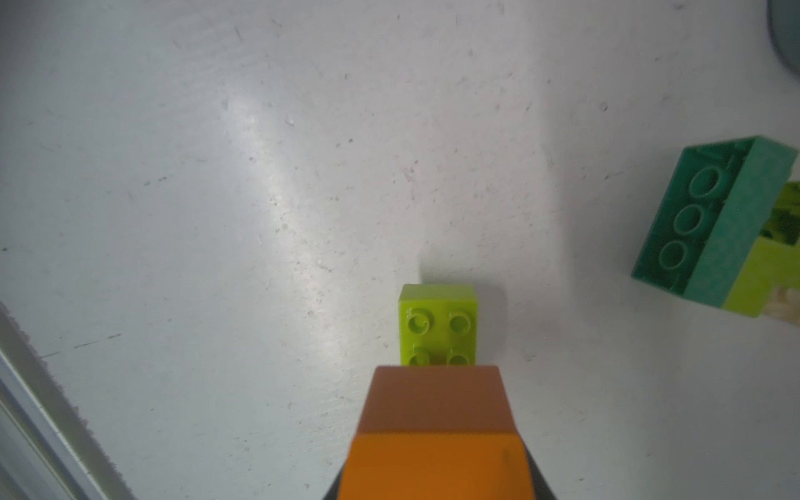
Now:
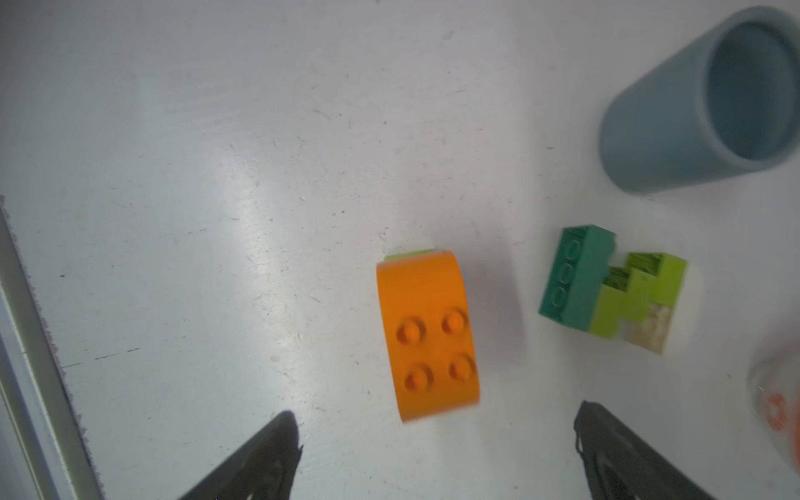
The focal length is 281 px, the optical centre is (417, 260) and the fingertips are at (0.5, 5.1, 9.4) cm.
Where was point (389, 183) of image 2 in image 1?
[417, 90]
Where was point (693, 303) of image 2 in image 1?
out of view
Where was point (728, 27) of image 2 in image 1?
out of view
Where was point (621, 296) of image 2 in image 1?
[783, 253]
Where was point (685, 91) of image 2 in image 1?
out of view
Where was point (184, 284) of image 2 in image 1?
[156, 254]
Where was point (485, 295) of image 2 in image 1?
[554, 254]
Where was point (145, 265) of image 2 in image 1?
[100, 231]
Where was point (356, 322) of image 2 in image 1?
[381, 295]
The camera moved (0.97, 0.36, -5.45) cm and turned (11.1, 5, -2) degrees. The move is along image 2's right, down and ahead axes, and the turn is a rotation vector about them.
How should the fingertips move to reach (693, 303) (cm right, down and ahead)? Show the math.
In image 1: out of view, so can't triangulate
Depth ~ 22.4 cm
Right of the camera ~ 22.1 cm
Down from the camera ~ 3.1 cm
Offset = (right, down, depth) - fingertips = (22.1, 3.1, 22.4) - (0.5, 5.1, 9.4) = (21.6, -2.0, 13.0) cm
Between the fingers? no
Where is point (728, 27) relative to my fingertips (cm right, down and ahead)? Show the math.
In image 1: out of view, so can't triangulate
Depth ~ 13.4 cm
Right of the camera ~ 14.8 cm
Down from the camera ~ -10.5 cm
Offset = (right, down, depth) - fingertips = (14.8, -10.5, 13.4) - (0.5, 5.1, 9.4) = (14.3, -15.6, 4.0) cm
Between the fingers? no
